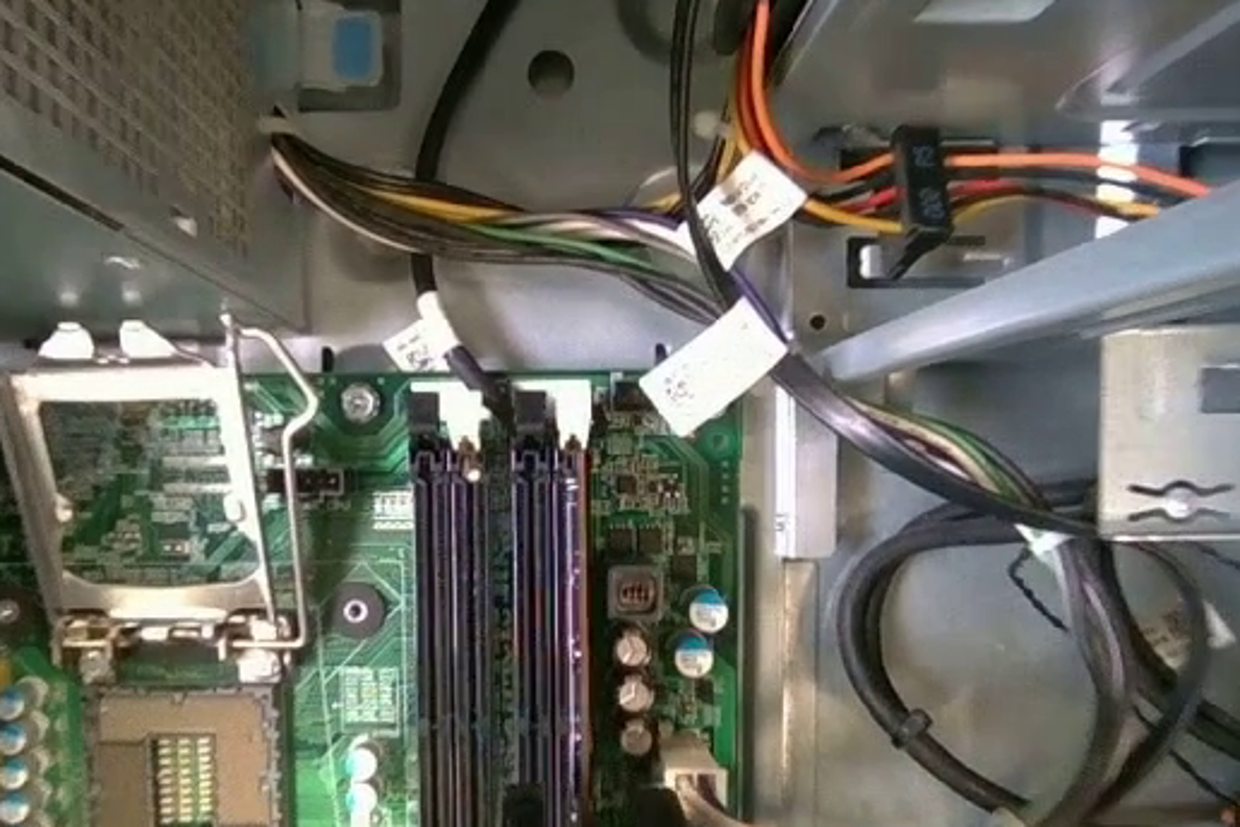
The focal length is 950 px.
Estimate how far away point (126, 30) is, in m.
0.117
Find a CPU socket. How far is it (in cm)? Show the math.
Pixel: (176, 765)
Edges: (97, 784), (277, 784)
Size in pixels = 277 − 97 = 180 px
Actual size ≈ 3.9 cm
Distance from the camera = focal length × actual size ÷ size in pixels = 950 × 3.9 ÷ 180 = 20.6 cm
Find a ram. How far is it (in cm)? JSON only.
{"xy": [580, 659], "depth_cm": 18.5}
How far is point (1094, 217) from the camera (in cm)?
19.7
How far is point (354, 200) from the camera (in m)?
0.186
